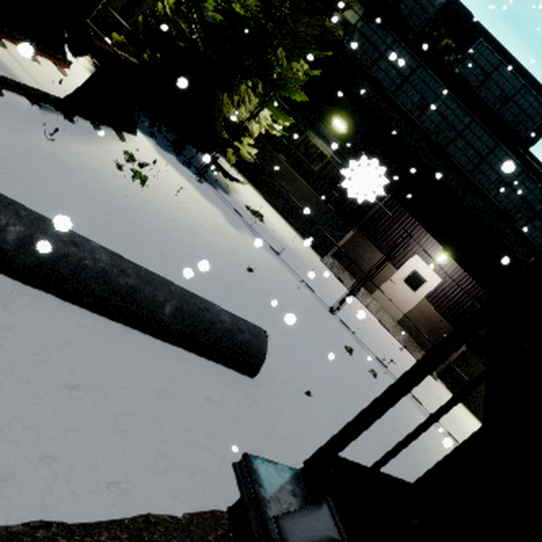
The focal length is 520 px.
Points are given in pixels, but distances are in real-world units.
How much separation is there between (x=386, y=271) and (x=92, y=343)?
16.3 m

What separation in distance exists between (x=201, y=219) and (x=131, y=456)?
25.6 ft

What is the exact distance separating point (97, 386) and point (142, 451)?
0.82 meters

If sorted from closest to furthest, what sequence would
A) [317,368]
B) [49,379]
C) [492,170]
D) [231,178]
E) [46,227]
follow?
[49,379], [46,227], [317,368], [231,178], [492,170]

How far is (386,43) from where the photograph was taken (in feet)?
59.8

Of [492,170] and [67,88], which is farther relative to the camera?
[492,170]

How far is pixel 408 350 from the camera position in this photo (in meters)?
18.5

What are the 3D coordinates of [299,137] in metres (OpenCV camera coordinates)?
(1.11, -4.85, 19.35)

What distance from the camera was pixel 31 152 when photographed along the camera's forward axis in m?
8.52

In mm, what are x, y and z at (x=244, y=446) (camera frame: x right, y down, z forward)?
(-317, 2193, 6494)

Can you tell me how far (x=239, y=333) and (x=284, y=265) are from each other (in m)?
7.08

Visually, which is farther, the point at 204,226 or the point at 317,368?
the point at 204,226

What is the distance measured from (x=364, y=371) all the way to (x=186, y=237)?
215 inches

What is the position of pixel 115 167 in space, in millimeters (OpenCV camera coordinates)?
(-3000, -2005, 10703)

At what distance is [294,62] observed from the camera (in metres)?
16.1

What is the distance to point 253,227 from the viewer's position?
50.3ft

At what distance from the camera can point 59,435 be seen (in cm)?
466

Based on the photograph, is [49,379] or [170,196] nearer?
[49,379]

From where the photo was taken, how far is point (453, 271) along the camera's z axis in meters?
20.1

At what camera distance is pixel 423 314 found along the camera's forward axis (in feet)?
67.4

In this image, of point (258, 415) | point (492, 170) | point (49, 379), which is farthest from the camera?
point (492, 170)

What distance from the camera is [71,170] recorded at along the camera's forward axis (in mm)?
9064

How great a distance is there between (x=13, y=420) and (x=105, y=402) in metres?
1.02
